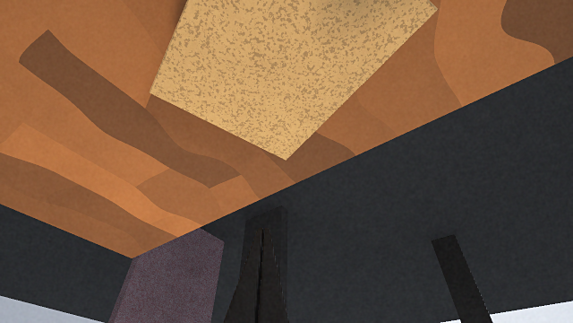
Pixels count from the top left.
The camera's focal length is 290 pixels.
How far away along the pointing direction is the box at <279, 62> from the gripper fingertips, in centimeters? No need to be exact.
9 centimeters.

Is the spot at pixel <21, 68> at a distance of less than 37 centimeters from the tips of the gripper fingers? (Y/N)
Y.

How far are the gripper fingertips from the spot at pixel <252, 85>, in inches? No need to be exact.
4 inches.

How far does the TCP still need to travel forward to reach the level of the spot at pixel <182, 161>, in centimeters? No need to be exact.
16 centimeters.

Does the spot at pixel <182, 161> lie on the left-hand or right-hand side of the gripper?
Left.

